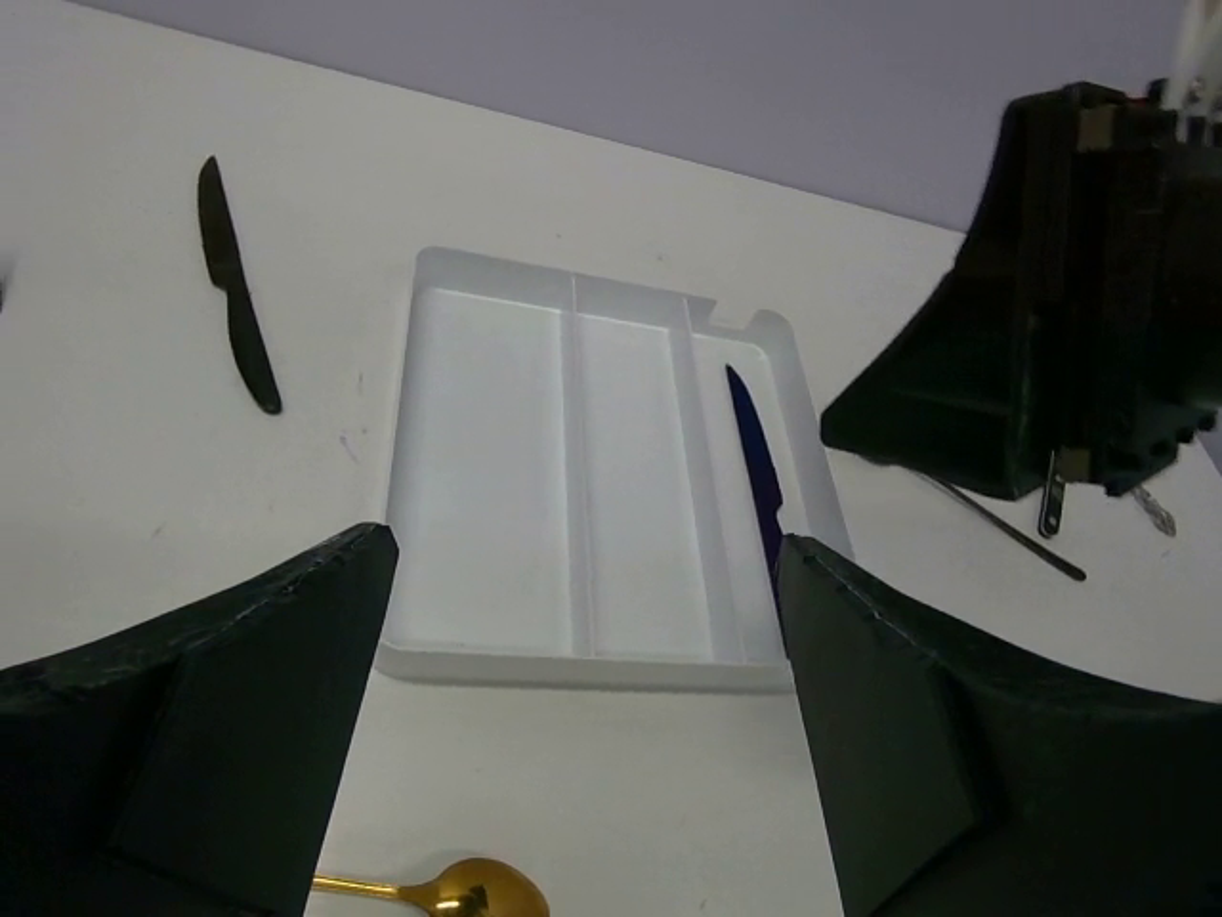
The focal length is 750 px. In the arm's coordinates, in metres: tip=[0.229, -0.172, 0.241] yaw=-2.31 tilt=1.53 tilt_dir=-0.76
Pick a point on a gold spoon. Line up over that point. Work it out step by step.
Gold spoon: at (478, 887)
Going straight down, the gripper lands at: (416, 803)
Error right in the picture ≈ 0.030 m
Error up in the picture ≈ -0.031 m
Picture right, in the arm's axes = (cos(yaw), sin(yaw)) = (cos(-2.31), sin(-2.31)) = (-0.674, -0.739)
Picture up, in the arm's axes = (-sin(yaw), cos(yaw)) = (0.739, -0.674)
Move = error right × picture right + error up × picture up = 0.030 × (-0.674, -0.739) + (-0.031) × (0.739, -0.674) = (-0.043, -0.001) m
New position = tip + move = (0.229, -0.172) + (-0.043, -0.001) = (0.186, -0.173) m
Length of the move = √((-0.043)² + (-0.001)²) = 0.043 m
Lined up to begin with (within 0.02 m)? 0.043 ≥ 0.02, so no
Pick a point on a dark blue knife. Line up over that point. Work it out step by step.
Dark blue knife: at (760, 472)
Going straight down, the gripper lands at: (416, 803)
Error right in the picture ≈ 0.185 m
Error up in the picture ≈ 0.213 m
Picture right, in the arm's axes = (cos(yaw), sin(yaw)) = (cos(-2.31), sin(-2.31)) = (-0.674, -0.739)
Picture up, in the arm's axes = (-sin(yaw), cos(yaw)) = (0.739, -0.674)
Move = error right × picture right + error up × picture up = 0.185 × (-0.674, -0.739) + 0.213 × (0.739, -0.674) = (0.033, -0.280) m
New position = tip + move = (0.229, -0.172) + (0.033, -0.280) = (0.262, -0.452) m
Length of the move = √(0.033² + (-0.280)²) = 0.282 m
Lined up to begin with (within 0.02 m)? 0.282 ≥ 0.02, so no
